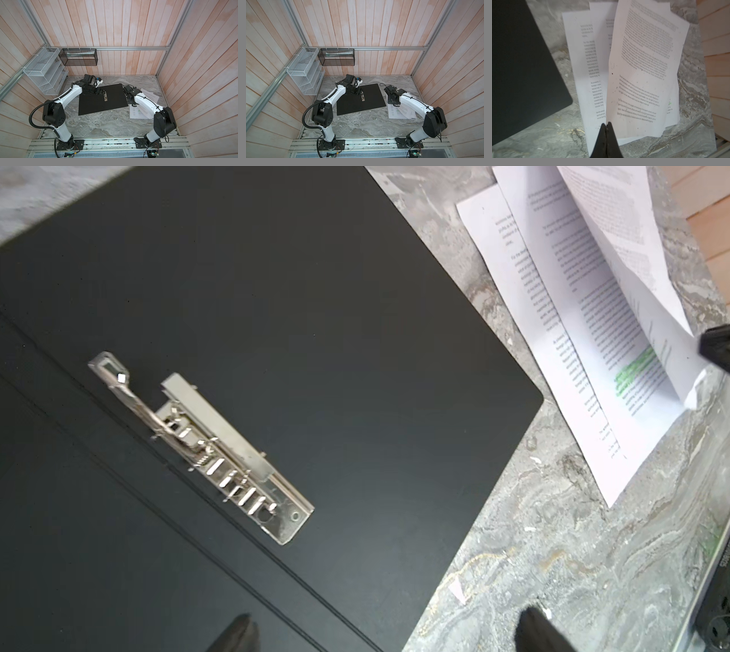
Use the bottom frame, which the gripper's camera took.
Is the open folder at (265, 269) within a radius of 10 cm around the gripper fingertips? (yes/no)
No.
